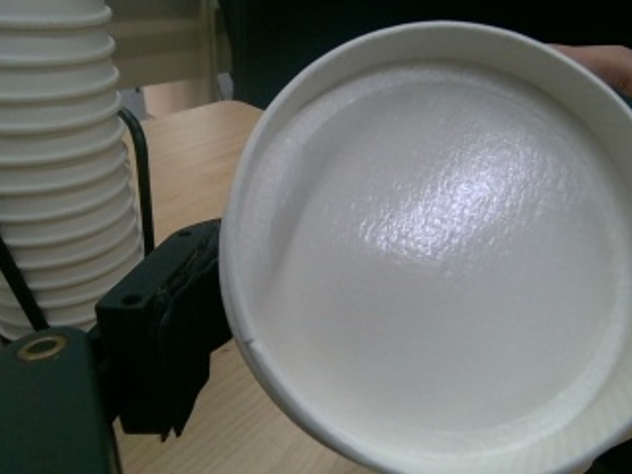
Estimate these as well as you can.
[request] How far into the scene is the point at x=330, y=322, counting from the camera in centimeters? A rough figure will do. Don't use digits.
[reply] eight centimetres
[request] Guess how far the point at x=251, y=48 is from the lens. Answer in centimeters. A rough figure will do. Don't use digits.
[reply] one hundred fifty-five centimetres
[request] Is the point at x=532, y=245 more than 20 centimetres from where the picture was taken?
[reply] no
